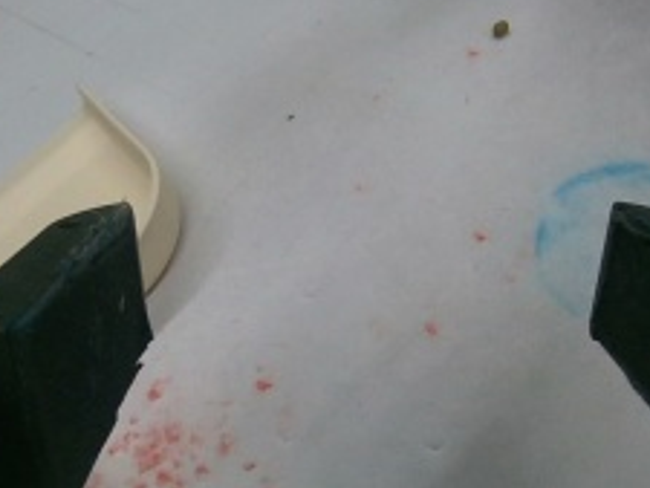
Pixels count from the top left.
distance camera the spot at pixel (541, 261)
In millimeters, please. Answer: 157 mm.
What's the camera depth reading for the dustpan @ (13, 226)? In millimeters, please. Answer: 231 mm.
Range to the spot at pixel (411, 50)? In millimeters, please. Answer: 217 mm.
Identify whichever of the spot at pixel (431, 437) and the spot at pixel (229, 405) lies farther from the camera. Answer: The spot at pixel (229, 405).
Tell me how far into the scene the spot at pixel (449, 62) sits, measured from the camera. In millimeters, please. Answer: 208 mm.
